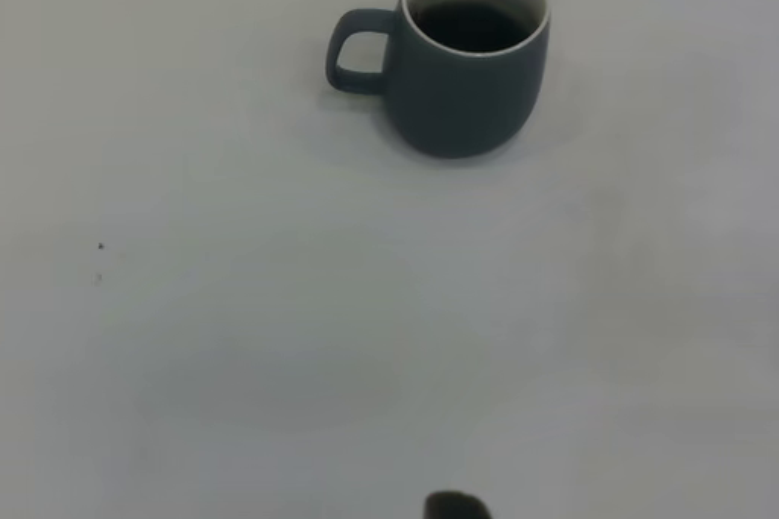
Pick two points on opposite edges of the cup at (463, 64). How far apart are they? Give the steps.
Real span ≈ 13.4 cm
Edges: (327, 64), (544, 64)
Span in pixels = 544 - 327 = 217 px
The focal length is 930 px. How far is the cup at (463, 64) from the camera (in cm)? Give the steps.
Depth = focal length * real span / span in pixels = 930 * 13.4 / 217 = 57.4 cm
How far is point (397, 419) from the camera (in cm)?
50.9
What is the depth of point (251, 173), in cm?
58.5
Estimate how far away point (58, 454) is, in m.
0.51
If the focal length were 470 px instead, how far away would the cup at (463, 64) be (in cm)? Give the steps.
Depth = focal length * real span / span in pixels = 470 * 13.4 / 217 = 29.0 cm
